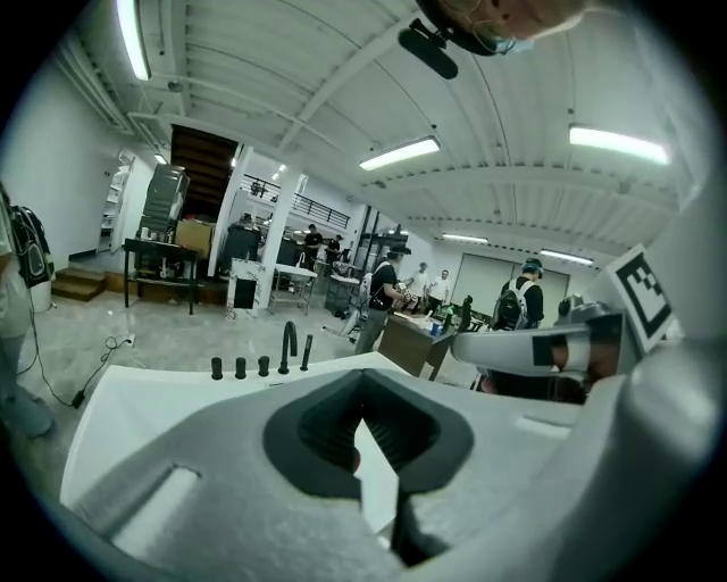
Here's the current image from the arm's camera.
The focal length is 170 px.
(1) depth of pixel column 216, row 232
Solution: 213 cm.
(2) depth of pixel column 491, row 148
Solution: 133 cm.
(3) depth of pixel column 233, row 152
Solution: 209 cm.
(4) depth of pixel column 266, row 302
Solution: 269 cm.
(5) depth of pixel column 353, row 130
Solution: 175 cm.
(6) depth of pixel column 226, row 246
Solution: 232 cm.
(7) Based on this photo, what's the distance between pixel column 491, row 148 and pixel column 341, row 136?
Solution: 193 cm.
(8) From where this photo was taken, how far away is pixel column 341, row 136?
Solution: 193 cm.
